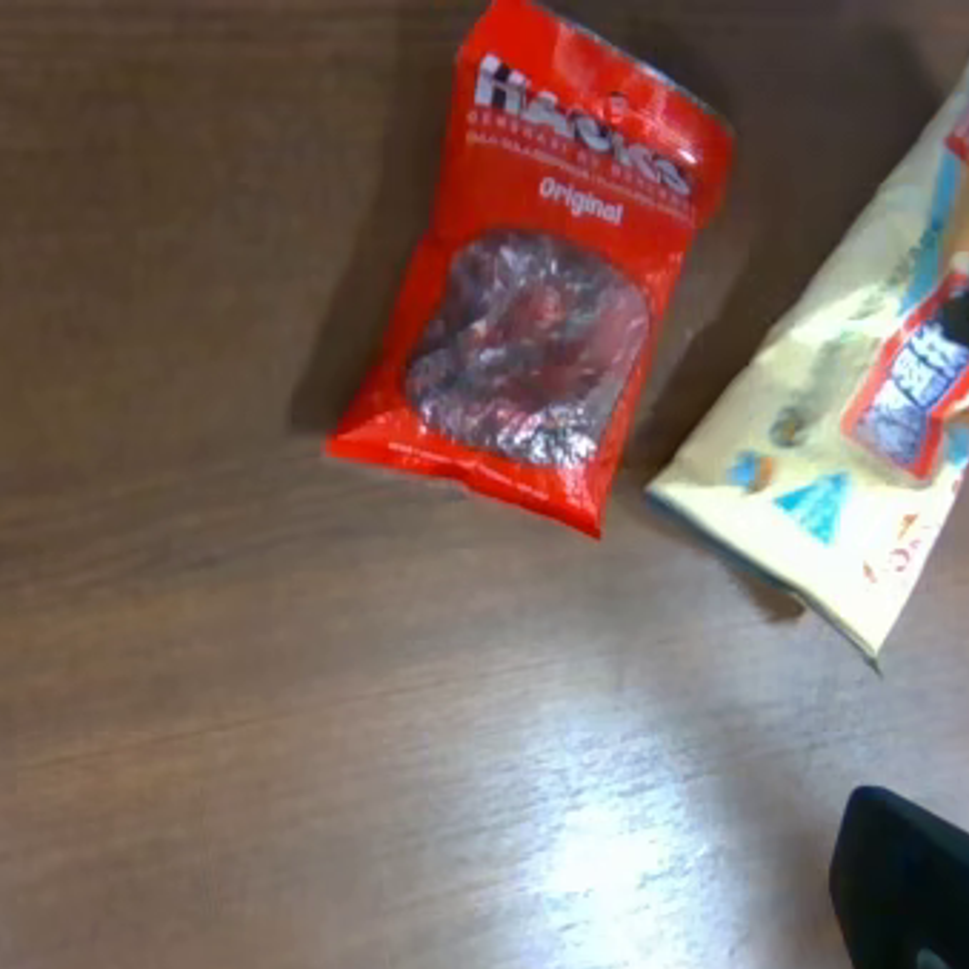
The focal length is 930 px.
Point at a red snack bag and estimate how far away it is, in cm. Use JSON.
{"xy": [590, 152], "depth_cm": 31.3}
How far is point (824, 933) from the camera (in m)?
0.459
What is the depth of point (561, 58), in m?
0.309
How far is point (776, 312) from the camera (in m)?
0.389
